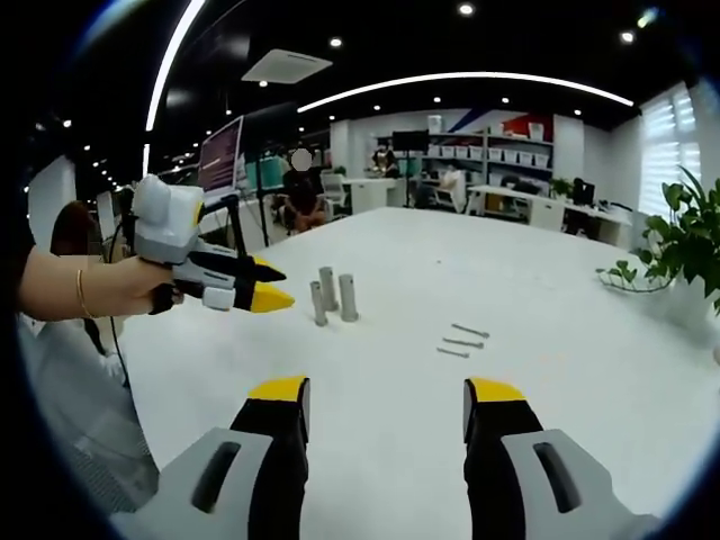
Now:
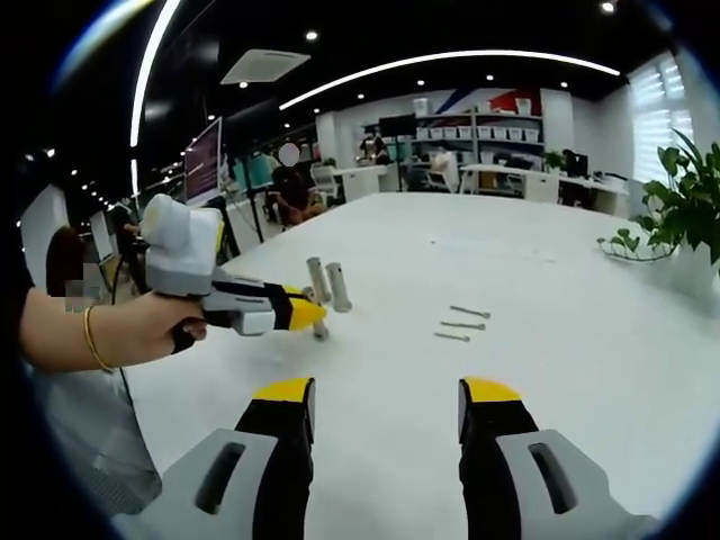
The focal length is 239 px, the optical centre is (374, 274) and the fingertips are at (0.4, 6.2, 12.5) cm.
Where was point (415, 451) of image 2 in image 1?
[414, 459]
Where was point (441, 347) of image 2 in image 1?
[442, 362]
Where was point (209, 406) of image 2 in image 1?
[205, 403]
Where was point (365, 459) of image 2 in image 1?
[362, 464]
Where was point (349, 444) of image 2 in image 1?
[347, 449]
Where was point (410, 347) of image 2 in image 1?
[412, 359]
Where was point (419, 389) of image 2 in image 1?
[419, 400]
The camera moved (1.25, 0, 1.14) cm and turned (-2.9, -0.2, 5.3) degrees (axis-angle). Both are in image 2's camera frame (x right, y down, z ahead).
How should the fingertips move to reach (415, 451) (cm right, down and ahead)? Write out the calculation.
Match in image 1: (414, 459)
Lens distortion: too large to triangulate
Depth by eye ≈ 14.2 cm
Right of the camera ≈ 3.1 cm
Down from the camera ≈ 13.4 cm
Offset = (right, down, depth) - fingertips = (3.1, 13.4, 14.2) - (0.4, 6.2, 12.5) = (2.7, 7.2, 1.7) cm
If I closed now, would that point be between the fingertips? no
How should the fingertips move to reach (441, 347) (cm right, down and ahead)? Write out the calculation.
Match in image 1: (442, 362)
Lens distortion: small
Corrected for the turn = (442, 362) rotated by (2.9, 0.2, -5.3) degrees = (449, 342)
Parallax in x = 449 - 441 = 8 px, too small to triangulate
Depth by eye ≈ 23.8 cm
Right of the camera ≈ 7.1 cm
Down from the camera ≈ 7.8 cm
Offset = (right, down, depth) - fingertips = (7.1, 7.8, 23.8) - (0.4, 6.2, 12.5) = (6.7, 1.6, 11.3) cm
If I closed now, would that point be between the fingertips? no
